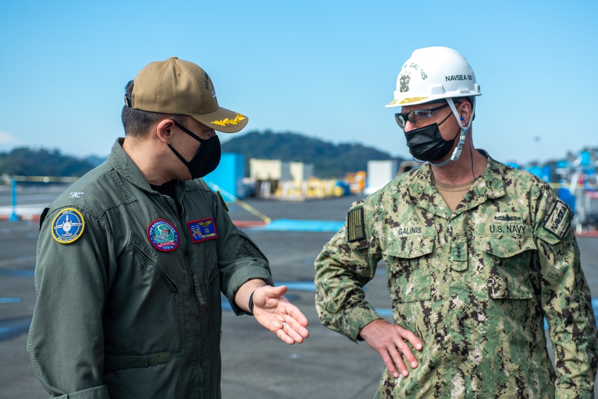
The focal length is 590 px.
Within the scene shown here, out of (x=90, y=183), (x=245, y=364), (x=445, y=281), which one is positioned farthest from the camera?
(x=245, y=364)

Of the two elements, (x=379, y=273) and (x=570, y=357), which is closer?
(x=570, y=357)

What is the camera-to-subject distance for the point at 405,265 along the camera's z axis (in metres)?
2.54

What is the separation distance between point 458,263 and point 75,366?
1499 millimetres

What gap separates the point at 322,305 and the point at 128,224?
107 centimetres

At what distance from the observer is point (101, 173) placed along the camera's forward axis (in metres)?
2.10

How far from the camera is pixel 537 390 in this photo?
91.3 inches

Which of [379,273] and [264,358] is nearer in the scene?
[264,358]

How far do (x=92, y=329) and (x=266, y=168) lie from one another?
4240 cm

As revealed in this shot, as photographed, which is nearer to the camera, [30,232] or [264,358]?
[264,358]

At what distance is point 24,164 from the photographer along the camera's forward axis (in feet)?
215

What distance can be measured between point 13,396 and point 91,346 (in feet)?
10.8

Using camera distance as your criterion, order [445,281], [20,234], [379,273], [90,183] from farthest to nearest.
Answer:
[20,234] > [379,273] > [445,281] > [90,183]

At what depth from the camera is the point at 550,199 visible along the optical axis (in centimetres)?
247

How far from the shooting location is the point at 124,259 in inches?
77.7

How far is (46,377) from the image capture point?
1795mm

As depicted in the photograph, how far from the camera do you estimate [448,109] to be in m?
2.64

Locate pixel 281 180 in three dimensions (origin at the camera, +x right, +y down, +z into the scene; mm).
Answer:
(-1178, -1260, 40344)

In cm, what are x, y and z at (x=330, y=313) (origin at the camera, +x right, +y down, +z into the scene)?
(14, 52, 271)

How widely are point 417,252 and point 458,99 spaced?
729mm

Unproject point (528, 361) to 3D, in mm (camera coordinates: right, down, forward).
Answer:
(905, 639, 2340)

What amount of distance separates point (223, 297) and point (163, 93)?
632 centimetres

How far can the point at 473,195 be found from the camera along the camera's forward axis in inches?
99.6
